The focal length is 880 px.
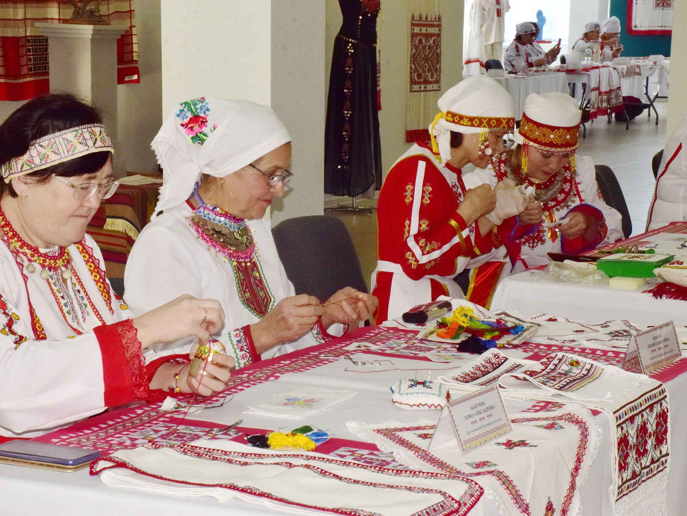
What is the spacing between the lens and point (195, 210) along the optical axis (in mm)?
2520

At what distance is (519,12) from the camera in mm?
18409

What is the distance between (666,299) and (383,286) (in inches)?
40.6

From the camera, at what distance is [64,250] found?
6.58 ft

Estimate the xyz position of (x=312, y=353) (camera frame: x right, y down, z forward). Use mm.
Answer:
(-77, 241, 2226)

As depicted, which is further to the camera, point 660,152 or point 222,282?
point 660,152

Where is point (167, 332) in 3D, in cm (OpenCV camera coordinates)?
(-33, 14, 166)

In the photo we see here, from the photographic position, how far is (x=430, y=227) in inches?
128

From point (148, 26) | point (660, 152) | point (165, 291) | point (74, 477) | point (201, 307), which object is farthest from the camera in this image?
point (148, 26)

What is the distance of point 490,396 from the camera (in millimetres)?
1561

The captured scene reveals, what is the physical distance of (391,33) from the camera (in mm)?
8583

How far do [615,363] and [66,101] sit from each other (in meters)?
1.39

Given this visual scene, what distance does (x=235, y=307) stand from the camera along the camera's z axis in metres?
2.50

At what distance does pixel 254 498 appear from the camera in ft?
4.13

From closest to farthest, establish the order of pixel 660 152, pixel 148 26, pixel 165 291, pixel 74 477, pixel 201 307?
pixel 74 477 → pixel 201 307 → pixel 165 291 → pixel 660 152 → pixel 148 26

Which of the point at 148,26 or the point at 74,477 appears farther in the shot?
the point at 148,26

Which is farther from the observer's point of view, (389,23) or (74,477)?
(389,23)

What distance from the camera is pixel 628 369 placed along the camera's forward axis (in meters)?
2.02

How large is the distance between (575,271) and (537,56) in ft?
38.5

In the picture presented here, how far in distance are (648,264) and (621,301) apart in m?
0.18

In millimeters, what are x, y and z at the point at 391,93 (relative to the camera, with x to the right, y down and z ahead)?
(477, -1640, 8755)

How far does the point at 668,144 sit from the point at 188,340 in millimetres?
3302

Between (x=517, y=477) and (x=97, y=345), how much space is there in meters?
0.81
